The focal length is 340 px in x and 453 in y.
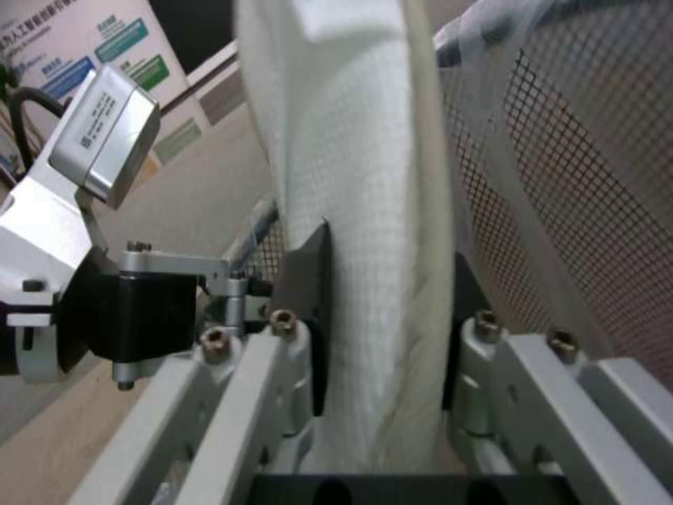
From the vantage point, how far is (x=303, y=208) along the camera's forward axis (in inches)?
5.20

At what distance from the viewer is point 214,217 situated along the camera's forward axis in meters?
1.316

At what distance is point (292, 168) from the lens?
13.7 cm

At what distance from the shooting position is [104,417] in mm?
780

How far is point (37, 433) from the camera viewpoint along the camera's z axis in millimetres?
857

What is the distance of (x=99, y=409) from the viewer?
0.809 meters

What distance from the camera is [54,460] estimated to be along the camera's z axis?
75.8cm

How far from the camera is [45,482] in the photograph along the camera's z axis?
725 millimetres
